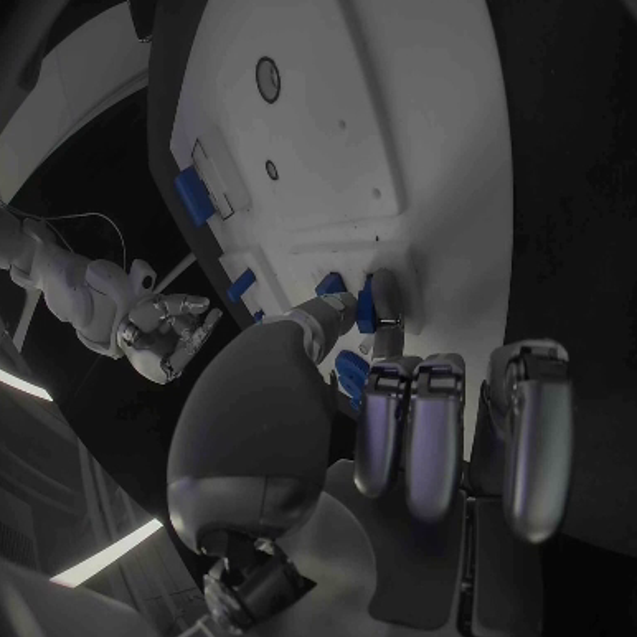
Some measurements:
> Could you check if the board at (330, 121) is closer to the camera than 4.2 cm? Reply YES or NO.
NO.
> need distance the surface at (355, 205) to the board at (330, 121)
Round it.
4 cm.
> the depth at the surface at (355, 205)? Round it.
11 cm.
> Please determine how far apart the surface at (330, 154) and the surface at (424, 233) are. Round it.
6 cm.
